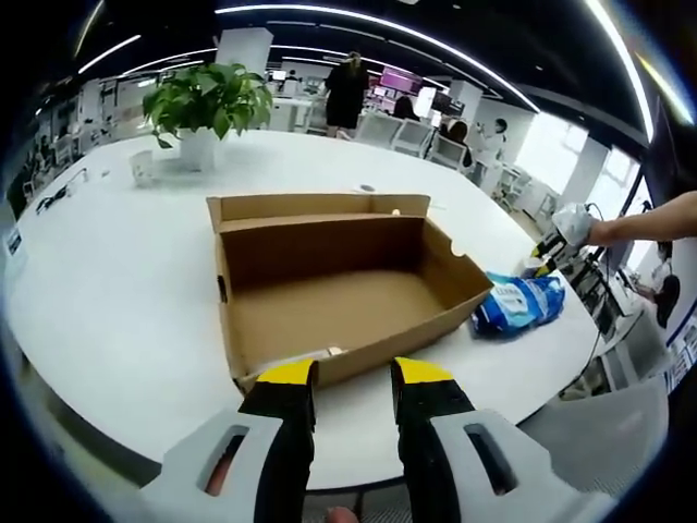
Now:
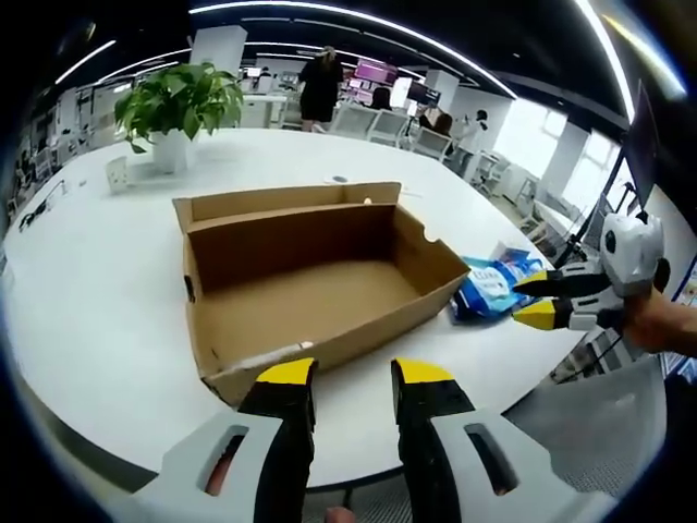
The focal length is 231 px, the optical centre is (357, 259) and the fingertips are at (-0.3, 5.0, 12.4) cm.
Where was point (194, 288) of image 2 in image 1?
[226, 288]
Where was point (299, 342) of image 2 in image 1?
[328, 348]
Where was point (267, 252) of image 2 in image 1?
[298, 257]
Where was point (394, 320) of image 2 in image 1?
[419, 332]
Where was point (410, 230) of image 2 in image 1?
[437, 243]
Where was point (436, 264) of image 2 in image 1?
[461, 278]
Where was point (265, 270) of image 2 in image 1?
[294, 275]
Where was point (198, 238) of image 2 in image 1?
[230, 238]
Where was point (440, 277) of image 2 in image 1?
[465, 291]
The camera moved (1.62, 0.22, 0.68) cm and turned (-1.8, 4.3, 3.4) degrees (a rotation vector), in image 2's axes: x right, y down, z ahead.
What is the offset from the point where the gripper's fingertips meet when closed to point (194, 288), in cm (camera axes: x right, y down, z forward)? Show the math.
In image 1: (226, 288)
Lens distortion: too large to triangulate
Estimated depth ≈ 15.8 cm
Right of the camera ≈ -13.7 cm
Down from the camera ≈ 2.4 cm
From the fingertips = (right, down, depth) − fingertips = (-13.7, 2.4, 15.8) − (-0.3, 5.0, 12.4) = (-13.4, -2.6, 3.4) cm
Between the fingers? no
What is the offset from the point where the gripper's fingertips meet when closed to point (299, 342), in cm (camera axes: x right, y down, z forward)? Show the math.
In image 1: (328, 348)
Lens distortion: too large to triangulate
Estimated depth ≈ 22.8 cm
Right of the camera ≈ -6.1 cm
Down from the camera ≈ 8.8 cm
From the fingertips = (right, down, depth) − fingertips = (-6.1, 8.8, 22.8) − (-0.3, 5.0, 12.4) = (-5.8, 3.8, 10.4) cm
Between the fingers? no
